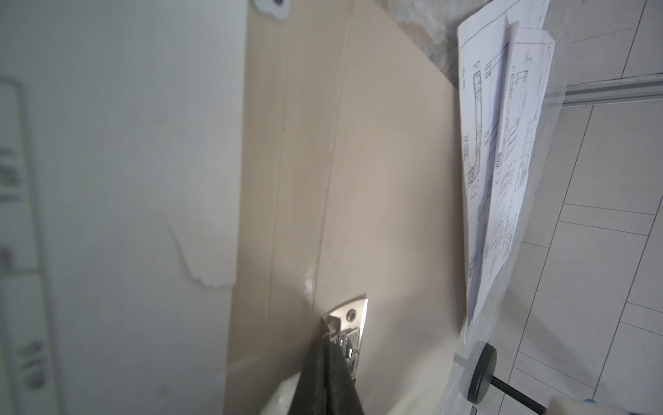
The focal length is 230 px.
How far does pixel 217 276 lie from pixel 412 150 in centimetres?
9.8

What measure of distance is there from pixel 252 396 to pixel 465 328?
28.0 centimetres

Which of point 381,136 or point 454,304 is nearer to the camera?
point 381,136

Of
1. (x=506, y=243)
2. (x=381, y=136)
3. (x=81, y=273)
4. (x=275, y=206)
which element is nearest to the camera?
(x=81, y=273)

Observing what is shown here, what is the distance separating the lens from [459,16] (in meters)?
0.119

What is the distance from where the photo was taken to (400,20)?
0.290 ft

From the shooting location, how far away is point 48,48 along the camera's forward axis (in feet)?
0.122

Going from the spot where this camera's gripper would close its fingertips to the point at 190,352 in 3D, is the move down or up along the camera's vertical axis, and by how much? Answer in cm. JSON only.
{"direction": "up", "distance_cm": 1.8}

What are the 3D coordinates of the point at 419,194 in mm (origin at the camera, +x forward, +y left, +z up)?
(126, -53, 12)

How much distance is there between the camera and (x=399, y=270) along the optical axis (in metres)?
0.129

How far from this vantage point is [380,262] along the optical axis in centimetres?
11.4

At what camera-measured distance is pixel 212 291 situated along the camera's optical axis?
62 mm

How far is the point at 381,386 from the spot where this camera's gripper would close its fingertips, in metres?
0.080

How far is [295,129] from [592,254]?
2.346ft

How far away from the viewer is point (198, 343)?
0.205 feet

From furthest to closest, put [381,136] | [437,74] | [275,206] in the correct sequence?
[437,74], [381,136], [275,206]

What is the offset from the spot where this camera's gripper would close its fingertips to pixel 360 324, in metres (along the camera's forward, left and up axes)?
(0.019, -0.019, 0.003)

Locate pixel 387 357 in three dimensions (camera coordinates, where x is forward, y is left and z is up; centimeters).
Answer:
(14.2, -4.0, -8.0)

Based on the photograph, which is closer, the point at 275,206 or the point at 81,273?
the point at 81,273

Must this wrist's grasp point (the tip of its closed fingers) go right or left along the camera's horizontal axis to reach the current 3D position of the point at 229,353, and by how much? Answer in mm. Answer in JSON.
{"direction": "left", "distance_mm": 27}

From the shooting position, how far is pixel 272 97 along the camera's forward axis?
0.061 meters

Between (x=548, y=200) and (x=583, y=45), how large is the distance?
289 mm

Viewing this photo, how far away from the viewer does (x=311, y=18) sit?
0.064 m

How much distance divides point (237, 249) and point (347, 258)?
0.047 m

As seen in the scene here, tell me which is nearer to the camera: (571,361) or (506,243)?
(506,243)

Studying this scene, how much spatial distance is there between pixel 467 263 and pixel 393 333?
105 millimetres

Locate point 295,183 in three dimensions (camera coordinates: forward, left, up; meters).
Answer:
(0.072, 0.008, 0.010)
